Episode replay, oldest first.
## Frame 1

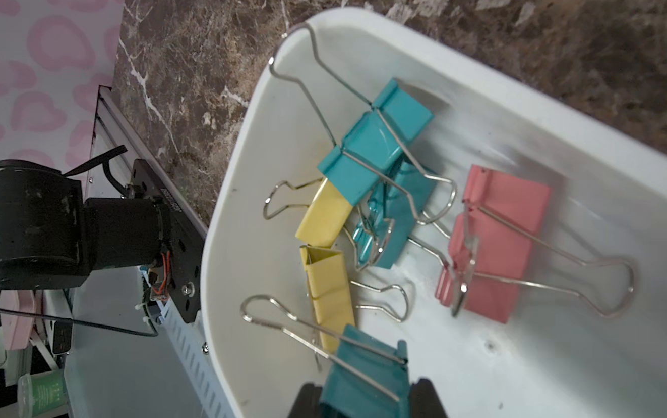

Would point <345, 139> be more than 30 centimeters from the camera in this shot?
No.

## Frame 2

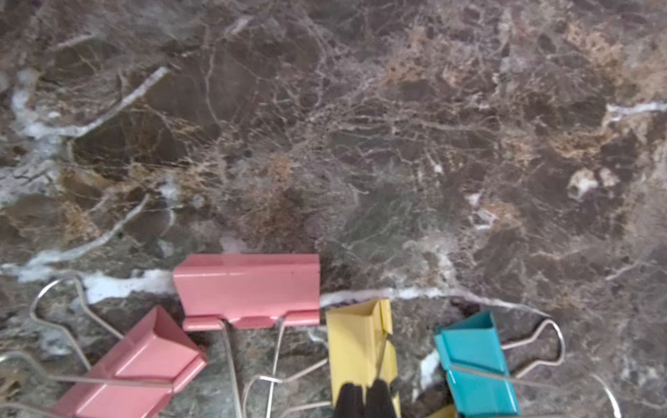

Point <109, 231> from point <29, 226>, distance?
Approx. 2.7 centimeters.

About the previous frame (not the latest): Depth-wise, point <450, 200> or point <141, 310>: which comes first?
Point <450, 200>.

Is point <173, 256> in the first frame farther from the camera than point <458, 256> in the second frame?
Yes.

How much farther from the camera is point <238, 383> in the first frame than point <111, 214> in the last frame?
2.6 centimeters.

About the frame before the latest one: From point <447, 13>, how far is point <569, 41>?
Approx. 5.6 centimeters.

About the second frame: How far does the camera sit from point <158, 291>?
Approx. 13.8 centimeters.

